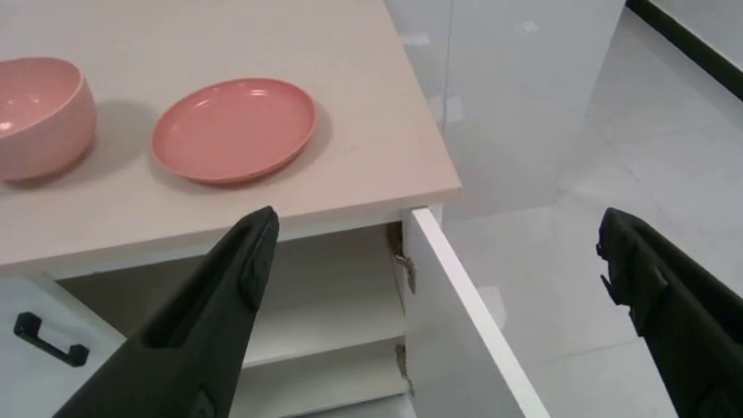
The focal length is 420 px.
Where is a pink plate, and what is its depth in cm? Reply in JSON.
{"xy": [235, 129], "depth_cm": 45.9}
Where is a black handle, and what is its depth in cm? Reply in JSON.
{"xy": [27, 326], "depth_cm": 43.2}
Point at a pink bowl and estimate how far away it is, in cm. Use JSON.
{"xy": [30, 134], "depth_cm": 36.5}
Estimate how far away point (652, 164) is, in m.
1.476
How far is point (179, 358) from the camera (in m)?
0.072
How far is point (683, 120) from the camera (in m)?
1.600
